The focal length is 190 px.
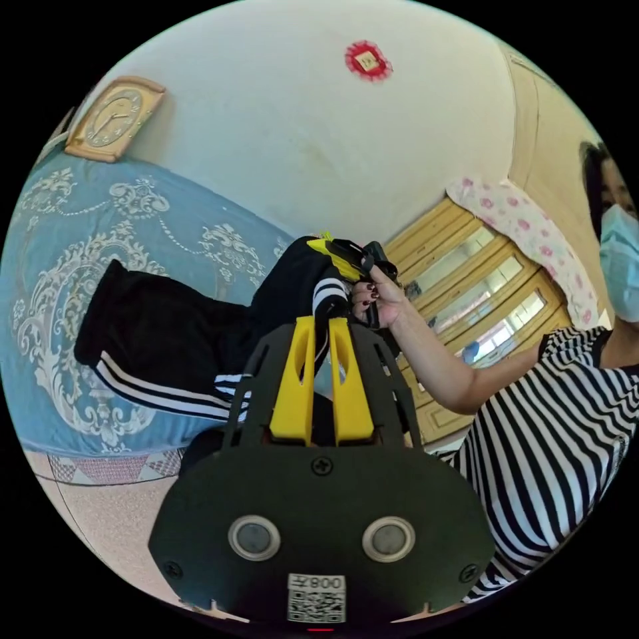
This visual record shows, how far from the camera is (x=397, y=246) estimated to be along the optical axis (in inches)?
79.86

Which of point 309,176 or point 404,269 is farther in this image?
point 404,269

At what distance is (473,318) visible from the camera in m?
1.630

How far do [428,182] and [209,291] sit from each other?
228.2 centimetres

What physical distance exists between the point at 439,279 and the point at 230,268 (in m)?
2.066

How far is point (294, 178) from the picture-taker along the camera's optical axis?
108.3 cm

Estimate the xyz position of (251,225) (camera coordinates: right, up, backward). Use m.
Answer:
(-0.457, 0.639, -1.044)

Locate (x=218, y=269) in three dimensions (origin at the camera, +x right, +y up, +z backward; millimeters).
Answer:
(-405, 222, -642)

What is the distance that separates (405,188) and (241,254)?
1.755 metres

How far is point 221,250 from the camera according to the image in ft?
2.338

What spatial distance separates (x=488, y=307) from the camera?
60.05 inches

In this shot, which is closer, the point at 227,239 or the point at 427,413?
the point at 227,239

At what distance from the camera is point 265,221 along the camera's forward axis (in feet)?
4.140

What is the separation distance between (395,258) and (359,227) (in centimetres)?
58.9

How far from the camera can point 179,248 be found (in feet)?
1.712

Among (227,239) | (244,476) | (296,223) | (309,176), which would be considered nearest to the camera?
(244,476)

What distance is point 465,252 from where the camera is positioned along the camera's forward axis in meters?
1.646

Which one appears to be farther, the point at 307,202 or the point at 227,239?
the point at 307,202

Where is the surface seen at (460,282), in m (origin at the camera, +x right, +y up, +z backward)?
(1.497, 0.474, -1.674)

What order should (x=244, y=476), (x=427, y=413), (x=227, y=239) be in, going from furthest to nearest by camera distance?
(x=427, y=413) > (x=227, y=239) > (x=244, y=476)

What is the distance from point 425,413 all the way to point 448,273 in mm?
1625

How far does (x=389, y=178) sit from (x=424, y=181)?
0.510 m

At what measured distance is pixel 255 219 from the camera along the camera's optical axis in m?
1.144
